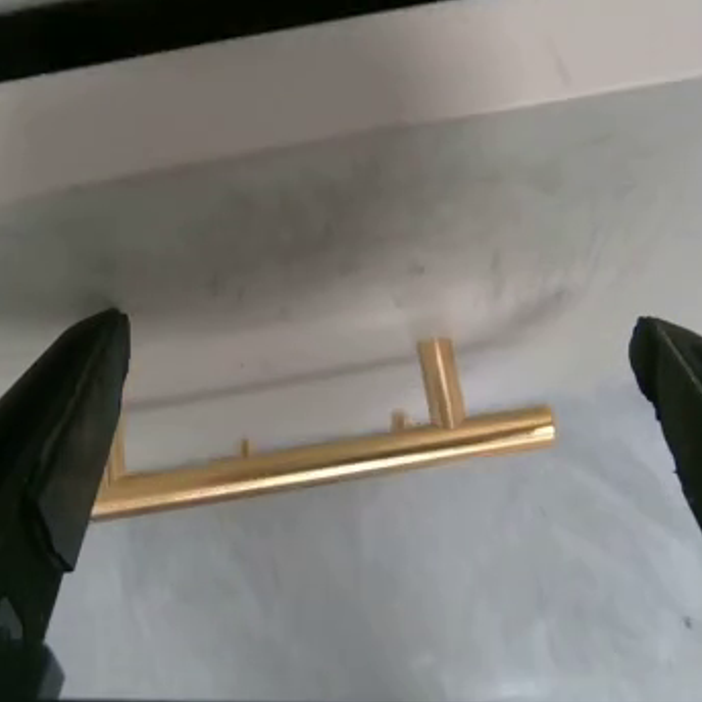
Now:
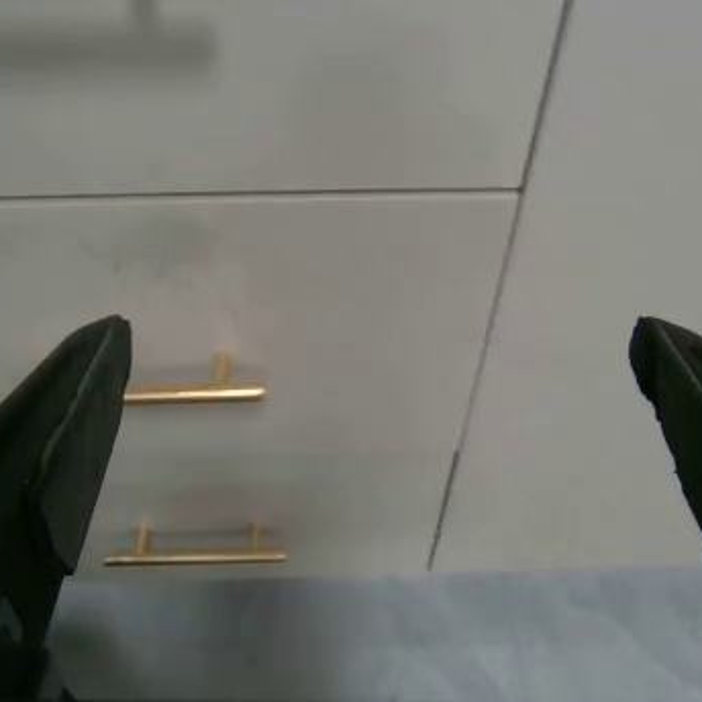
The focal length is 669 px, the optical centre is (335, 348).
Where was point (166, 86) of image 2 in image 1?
out of view
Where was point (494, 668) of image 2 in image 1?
[645, 489]
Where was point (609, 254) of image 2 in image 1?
out of view
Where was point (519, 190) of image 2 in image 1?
out of view
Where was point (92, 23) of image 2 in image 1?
out of view
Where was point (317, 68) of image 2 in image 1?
out of view
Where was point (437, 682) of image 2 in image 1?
[584, 514]
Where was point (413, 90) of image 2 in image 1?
out of view
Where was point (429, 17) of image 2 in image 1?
out of view
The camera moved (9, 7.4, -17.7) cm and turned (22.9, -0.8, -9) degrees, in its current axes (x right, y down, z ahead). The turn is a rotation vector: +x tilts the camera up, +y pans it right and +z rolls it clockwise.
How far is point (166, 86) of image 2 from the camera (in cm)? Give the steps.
Same point in image 1: out of view, so can't triangulate
Depth by eye ≈ 29.4 cm
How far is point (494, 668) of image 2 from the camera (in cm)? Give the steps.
Same point in image 1: (645, 489)
Lens distortion: small
Corrected for the turn = (645, 489) rotated by (-22.9, 0.8, 9) degrees = (668, 878)
Disparity in y = 878 - 668 = 210 px
Pixels from centre = 878 - 348 = 530 px
Depth = (focal length * move down - pixels from centre * move ahead) / disparity = (669 * 7.4 - 530 * (-17.7)) / 210 = (4950.6 - (-9381)) / 210 = 14331.6 / 210 = 68.2 cm
